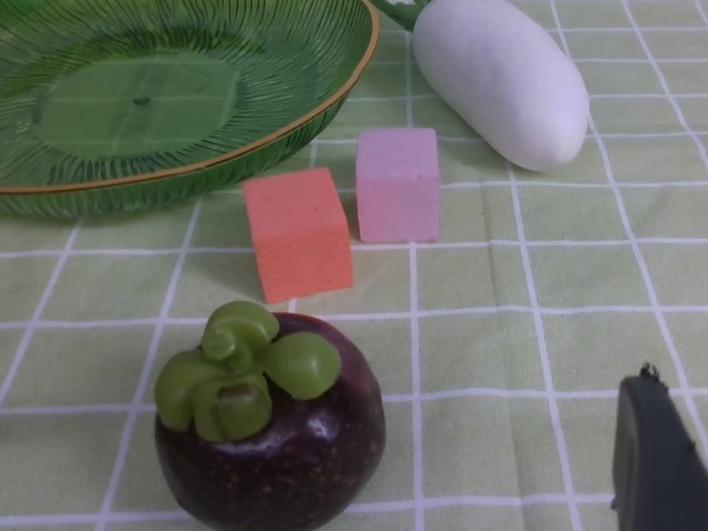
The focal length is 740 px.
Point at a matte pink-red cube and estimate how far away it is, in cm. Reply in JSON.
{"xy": [399, 167], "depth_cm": 29.5}
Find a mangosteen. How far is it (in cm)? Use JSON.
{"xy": [269, 398], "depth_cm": 19.2}
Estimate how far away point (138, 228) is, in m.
0.320
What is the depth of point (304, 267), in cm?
28.2
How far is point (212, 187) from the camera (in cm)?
31.7
